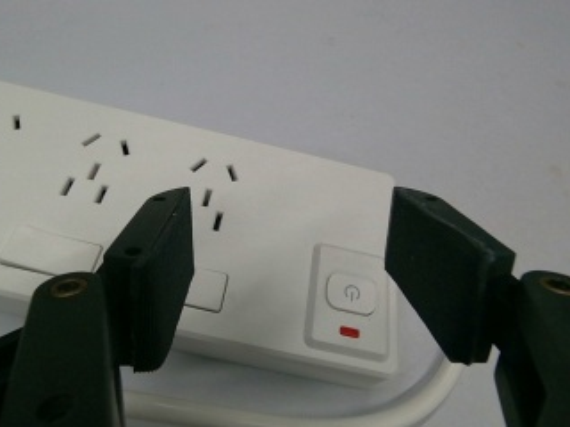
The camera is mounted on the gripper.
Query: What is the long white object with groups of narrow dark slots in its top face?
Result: A power strip.
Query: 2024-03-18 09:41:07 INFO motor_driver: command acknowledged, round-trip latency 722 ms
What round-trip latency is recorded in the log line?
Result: 722 ms
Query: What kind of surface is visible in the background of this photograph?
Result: The background is a plain, pale grey surface.
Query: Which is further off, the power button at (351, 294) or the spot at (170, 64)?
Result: spot at (170, 64)
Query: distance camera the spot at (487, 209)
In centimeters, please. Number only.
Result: 20.2
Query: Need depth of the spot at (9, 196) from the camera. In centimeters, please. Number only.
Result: 13.2
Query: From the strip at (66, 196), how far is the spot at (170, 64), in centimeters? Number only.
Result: 11.0
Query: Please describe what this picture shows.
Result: Two dark gripper jaws are positioned over a white power strip with several sockets, a button and a small red rectangle, and a white cable runs beside it.
